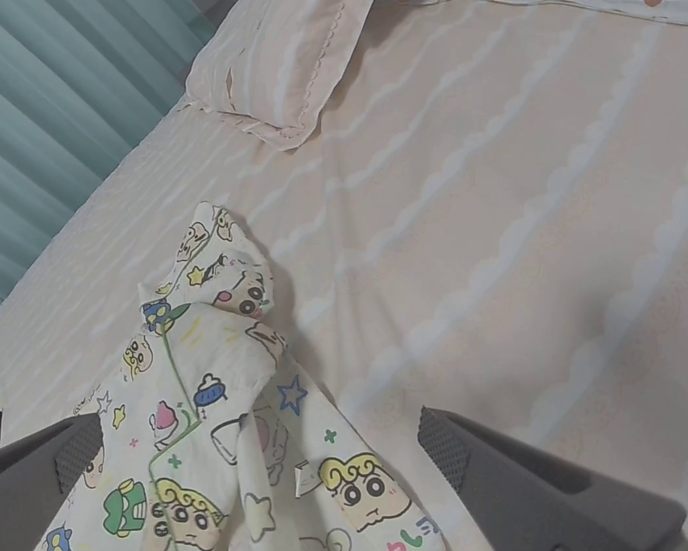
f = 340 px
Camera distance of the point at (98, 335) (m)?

0.371m

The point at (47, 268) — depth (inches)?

29.3in

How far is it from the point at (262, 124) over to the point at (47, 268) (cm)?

83.3cm

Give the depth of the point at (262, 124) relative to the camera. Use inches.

17.8in

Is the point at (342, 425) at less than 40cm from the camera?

yes

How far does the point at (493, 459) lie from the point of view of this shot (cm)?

6.5cm

